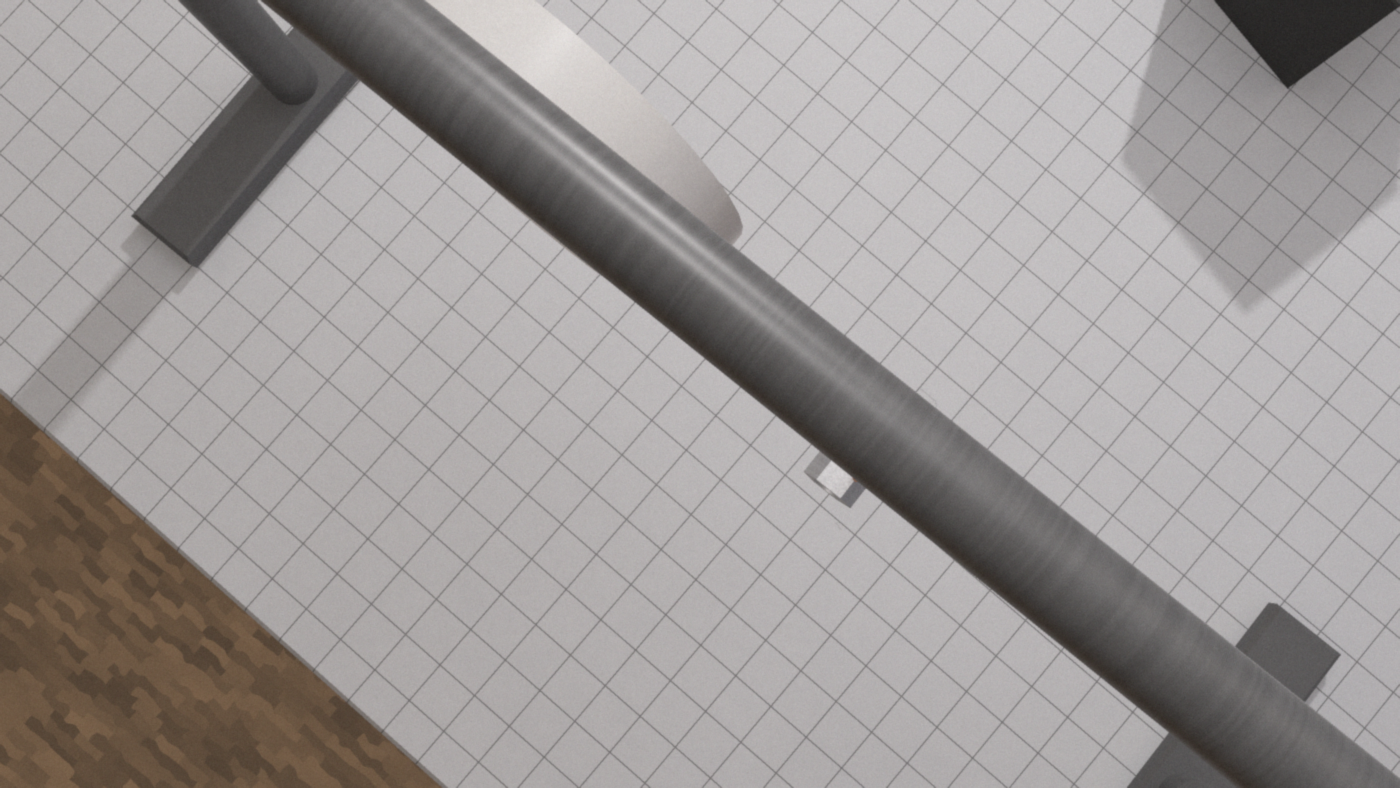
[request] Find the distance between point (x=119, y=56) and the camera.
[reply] It's roughly 548 mm from the lens.
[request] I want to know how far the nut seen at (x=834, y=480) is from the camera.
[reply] About 339 mm.
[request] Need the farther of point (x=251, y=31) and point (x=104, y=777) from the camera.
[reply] Point (x=104, y=777) is deeper.
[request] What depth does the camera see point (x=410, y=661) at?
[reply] 527 mm.
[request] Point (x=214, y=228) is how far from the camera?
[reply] Depth: 531 mm.
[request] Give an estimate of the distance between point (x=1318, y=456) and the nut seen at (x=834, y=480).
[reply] Roughly 284 mm in a straight line.
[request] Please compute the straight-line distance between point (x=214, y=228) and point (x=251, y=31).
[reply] That's roughly 96 mm.
